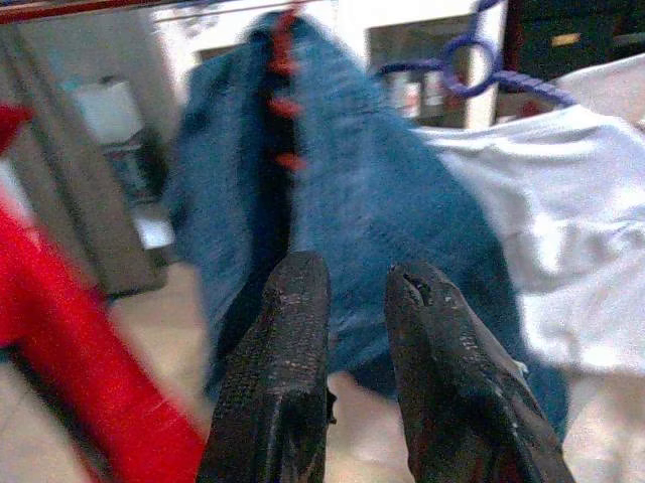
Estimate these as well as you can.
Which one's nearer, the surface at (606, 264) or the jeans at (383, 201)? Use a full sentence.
Measured from the camera, the closer of the surface at (606, 264) and the jeans at (383, 201) is the jeans at (383, 201).

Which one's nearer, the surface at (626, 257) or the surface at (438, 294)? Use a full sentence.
Measured from the camera, the closer of the surface at (626, 257) and the surface at (438, 294) is the surface at (438, 294).

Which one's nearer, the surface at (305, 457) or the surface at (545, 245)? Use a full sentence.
Measured from the camera, the closer of the surface at (305, 457) and the surface at (545, 245) is the surface at (305, 457).

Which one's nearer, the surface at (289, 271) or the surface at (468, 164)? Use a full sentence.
Measured from the camera, the closer of the surface at (289, 271) and the surface at (468, 164) is the surface at (289, 271).

